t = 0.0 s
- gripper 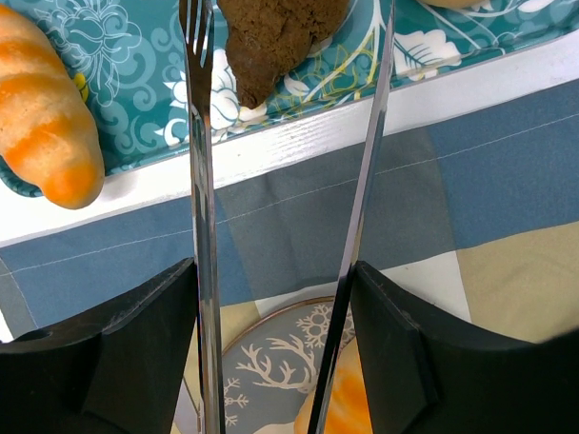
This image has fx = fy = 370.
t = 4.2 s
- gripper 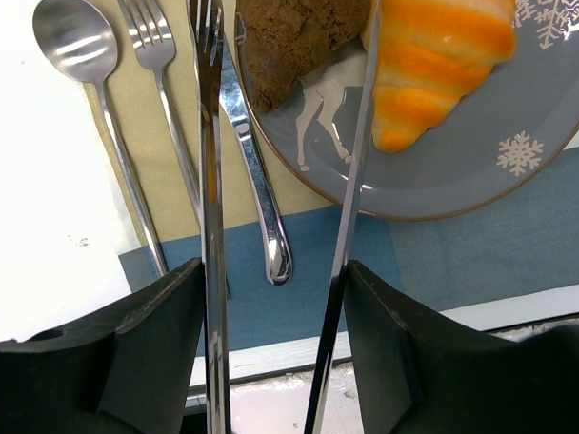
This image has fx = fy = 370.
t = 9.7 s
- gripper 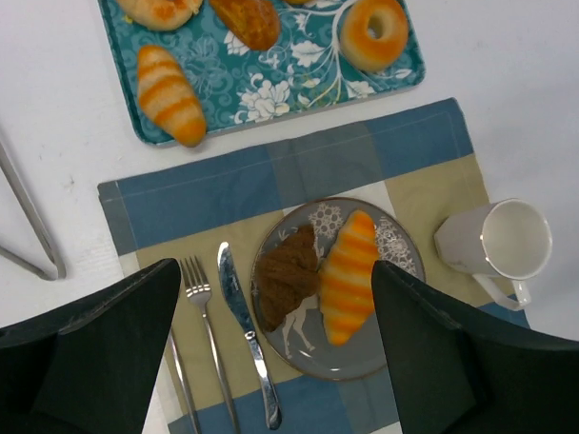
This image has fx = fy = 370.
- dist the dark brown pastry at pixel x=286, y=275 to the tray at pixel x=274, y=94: 229 mm.
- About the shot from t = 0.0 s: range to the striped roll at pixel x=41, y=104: 210 mm.
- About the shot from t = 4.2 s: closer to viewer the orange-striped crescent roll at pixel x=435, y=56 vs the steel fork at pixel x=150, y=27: The orange-striped crescent roll.
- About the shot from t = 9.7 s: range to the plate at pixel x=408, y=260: 460 mm.
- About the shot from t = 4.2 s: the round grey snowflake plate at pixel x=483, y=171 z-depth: 233 mm.
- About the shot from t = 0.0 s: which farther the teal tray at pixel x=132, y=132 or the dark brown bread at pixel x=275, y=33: The teal tray.
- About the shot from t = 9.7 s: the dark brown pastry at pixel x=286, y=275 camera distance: 384 mm.
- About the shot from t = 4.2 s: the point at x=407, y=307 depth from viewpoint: 94 mm.
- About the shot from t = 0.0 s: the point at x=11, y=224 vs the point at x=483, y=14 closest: The point at x=483, y=14.
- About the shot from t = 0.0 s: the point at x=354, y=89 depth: 225 mm.
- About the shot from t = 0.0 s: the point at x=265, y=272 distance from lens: 252 mm.
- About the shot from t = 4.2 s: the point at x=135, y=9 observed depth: 234 mm.
